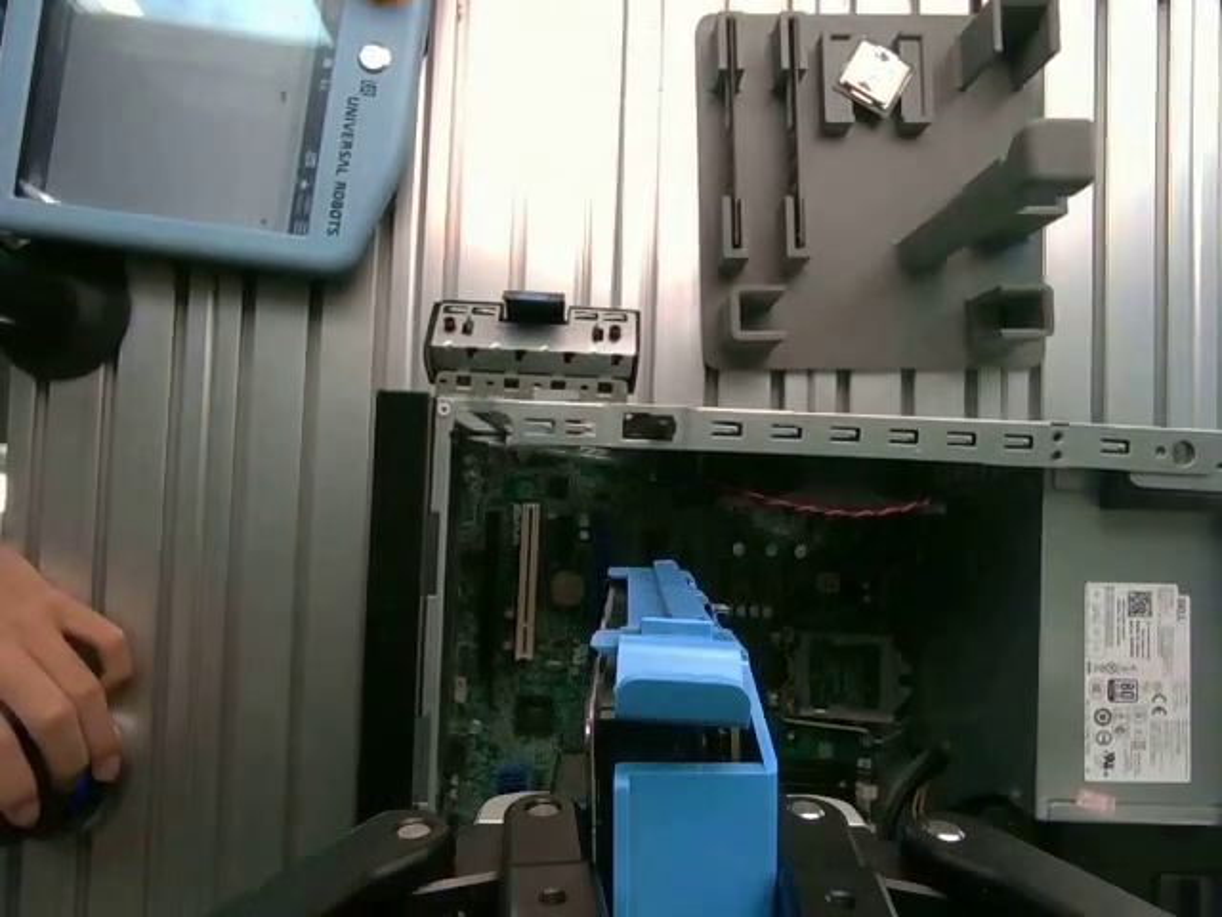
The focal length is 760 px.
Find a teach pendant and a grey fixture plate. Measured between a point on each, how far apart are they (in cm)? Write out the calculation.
Teach pendant: at (189, 117), depth ≈ 42.0 cm
Grey fixture plate: at (881, 190), depth ≈ 45.3 cm
Difference in the image plane ≈ 40.1 cm
Depth difference = 45.3 - 42.0 = 3.3 cm
Straight-line distance = √(difference in the image plane² + depth difference²) = √(40.1² + 3.3²) = 40.2 cm
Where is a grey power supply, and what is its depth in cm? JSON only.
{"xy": [1125, 648], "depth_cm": 29.4}
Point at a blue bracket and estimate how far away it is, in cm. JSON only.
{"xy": [680, 747], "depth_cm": 11.4}
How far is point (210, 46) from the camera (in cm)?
42.2
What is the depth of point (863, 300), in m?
0.451
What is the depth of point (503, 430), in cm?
28.6
